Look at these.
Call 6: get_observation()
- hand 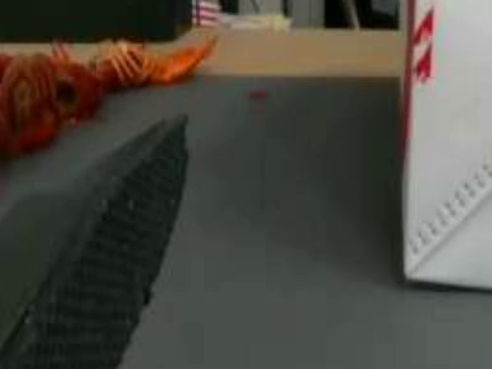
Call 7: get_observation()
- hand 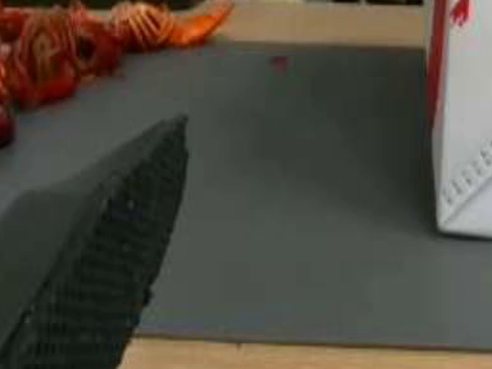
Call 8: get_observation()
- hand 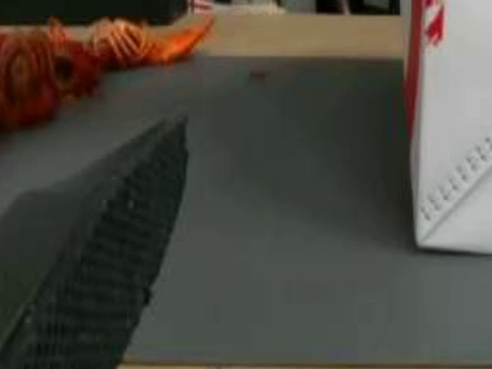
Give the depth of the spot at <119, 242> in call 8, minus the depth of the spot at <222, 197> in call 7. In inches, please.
-7.8

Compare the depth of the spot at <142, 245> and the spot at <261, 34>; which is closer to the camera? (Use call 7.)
spot at <142, 245>

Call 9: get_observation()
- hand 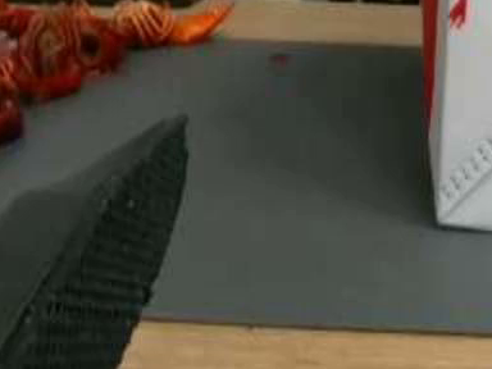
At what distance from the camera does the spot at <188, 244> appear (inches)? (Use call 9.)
10.4

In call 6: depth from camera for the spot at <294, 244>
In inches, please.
11.8

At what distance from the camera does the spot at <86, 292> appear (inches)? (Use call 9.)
3.5

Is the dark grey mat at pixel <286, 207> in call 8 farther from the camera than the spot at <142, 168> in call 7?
Yes

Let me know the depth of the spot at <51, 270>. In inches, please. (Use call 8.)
3.3

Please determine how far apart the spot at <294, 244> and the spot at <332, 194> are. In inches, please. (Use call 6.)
2.2

